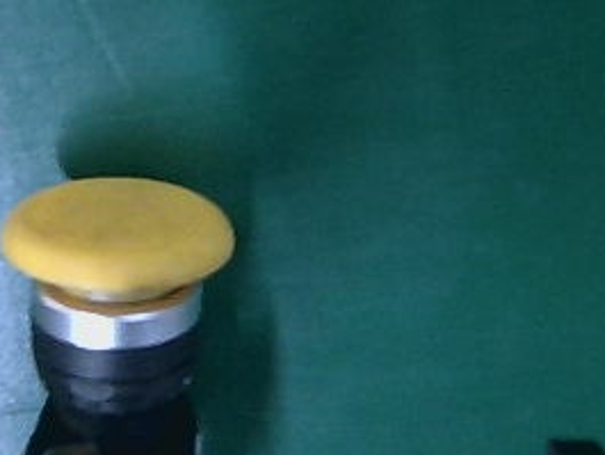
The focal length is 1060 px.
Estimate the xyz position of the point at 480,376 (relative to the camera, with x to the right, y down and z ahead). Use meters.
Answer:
(0.033, 0.028, 0.207)

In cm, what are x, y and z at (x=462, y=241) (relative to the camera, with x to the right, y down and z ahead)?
(2.9, 0.2, 19.7)

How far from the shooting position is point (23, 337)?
0.666 feet

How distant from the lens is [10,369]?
206 millimetres

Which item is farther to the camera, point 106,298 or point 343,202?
point 343,202

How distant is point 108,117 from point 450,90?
0.199 ft

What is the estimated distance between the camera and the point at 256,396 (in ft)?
0.683

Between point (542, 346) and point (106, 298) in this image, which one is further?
point (542, 346)

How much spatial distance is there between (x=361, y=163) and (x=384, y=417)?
52mm

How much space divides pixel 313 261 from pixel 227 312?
1.9 cm

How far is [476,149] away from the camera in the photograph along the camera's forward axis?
19.0cm

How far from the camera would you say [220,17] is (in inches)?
7.08

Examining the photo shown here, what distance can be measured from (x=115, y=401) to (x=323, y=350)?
47mm

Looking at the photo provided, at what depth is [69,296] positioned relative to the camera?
0.564ft

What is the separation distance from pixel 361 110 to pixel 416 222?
2.4 centimetres

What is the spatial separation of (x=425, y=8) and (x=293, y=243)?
0.049m

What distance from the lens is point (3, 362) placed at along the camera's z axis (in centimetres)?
20.5

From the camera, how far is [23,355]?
205 millimetres

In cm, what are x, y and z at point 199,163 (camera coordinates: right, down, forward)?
(-1.8, -1.1, 19.0)

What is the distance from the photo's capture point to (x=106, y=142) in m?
0.188

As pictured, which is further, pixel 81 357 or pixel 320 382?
pixel 320 382
